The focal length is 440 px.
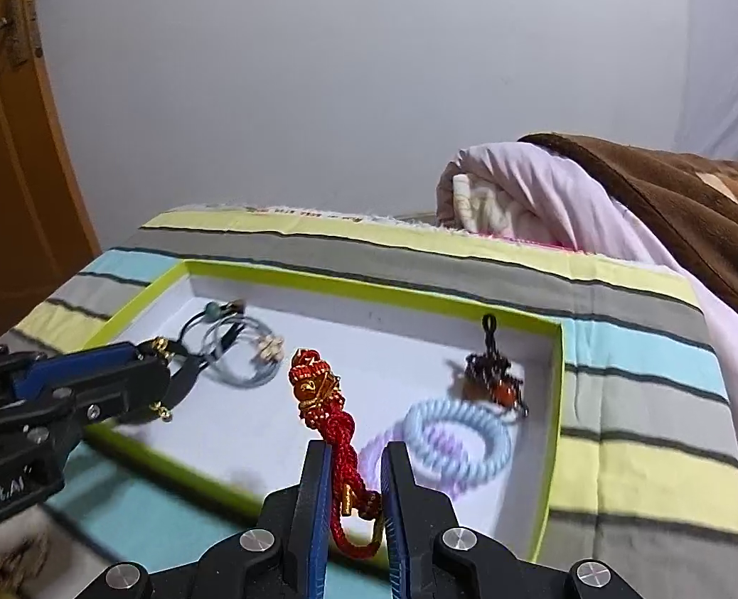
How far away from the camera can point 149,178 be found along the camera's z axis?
46.98 inches

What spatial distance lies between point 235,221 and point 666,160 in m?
0.647

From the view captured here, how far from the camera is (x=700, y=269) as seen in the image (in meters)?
0.415

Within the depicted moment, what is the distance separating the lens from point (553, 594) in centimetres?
6.0

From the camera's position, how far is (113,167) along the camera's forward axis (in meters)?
1.149

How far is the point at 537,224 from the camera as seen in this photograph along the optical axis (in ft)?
1.784

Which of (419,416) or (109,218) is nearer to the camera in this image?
(419,416)

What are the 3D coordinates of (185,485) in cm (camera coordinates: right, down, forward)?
(-9.3, 9.3, 19.4)

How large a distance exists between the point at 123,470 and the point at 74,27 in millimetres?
1332

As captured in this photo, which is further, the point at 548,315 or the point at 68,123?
the point at 68,123

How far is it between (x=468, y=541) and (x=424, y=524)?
0.47 inches

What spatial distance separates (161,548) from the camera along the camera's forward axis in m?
0.165

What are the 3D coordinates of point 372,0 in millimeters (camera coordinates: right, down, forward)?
(17, -834, 1008)

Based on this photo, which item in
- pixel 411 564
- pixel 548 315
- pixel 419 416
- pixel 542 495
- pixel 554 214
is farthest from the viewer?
pixel 554 214

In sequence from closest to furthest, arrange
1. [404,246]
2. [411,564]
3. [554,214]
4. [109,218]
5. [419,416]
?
[411,564], [419,416], [404,246], [554,214], [109,218]

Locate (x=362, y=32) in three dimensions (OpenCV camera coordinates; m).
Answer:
(-0.012, -0.749, 1.059)

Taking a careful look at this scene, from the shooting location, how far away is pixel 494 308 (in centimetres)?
24.8

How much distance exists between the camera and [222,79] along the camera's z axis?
3.517 ft

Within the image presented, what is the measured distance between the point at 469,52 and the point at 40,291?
4.594 feet

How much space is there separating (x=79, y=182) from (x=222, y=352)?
50.10 inches

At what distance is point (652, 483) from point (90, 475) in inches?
11.94

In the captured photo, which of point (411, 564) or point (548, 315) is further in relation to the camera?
point (548, 315)

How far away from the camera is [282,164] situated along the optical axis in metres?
1.246
